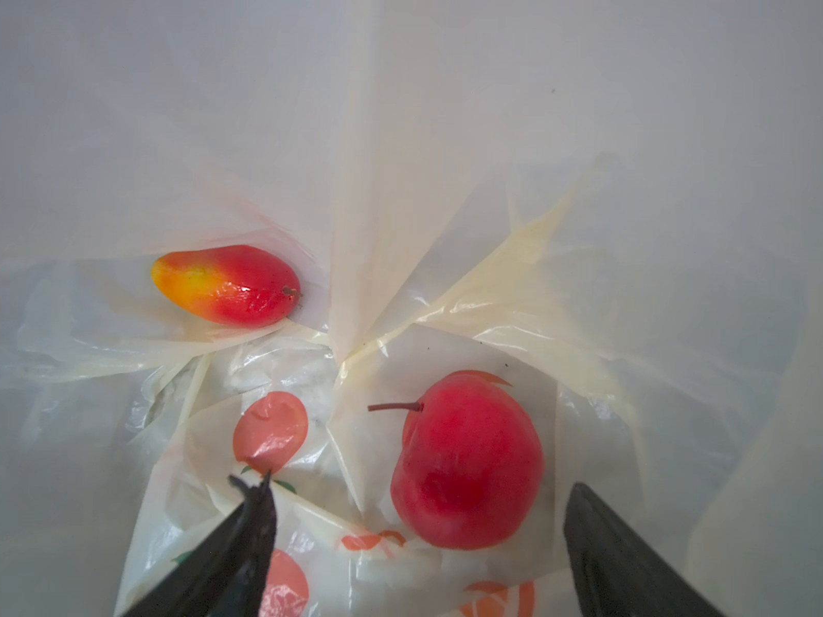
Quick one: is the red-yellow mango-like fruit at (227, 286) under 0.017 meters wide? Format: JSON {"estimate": false}
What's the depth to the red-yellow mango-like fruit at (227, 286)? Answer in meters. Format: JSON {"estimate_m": 0.18}
